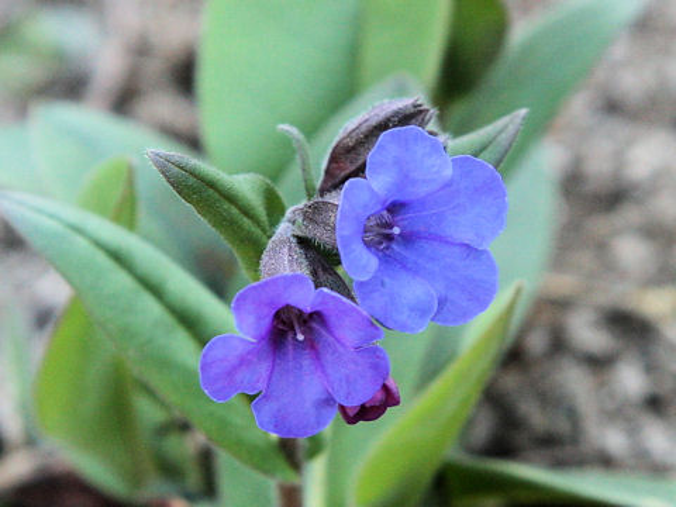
**Question:** How wide do my fingers need to spread to hold the purple flower at (421, 231)?
**Answer:** 15 millimetres

**Question:** How wide do my fingers need to spread to hold the fuzzy leaf at (110, 138)?
**Answer:** 13 millimetres

**Question:** What distance is the flower bud at (368, 137) from the camera at?
**Answer:** 115 millimetres

**Question:** Could you check which is nearer to the camera, the fuzzy leaf at (110, 138) or the lance-shaped leaf at (95, 371)?
**Answer:** the lance-shaped leaf

**Question:** How far does the purple flower at (421, 231) lie from the point of view of this shot?
**Answer:** 108 millimetres

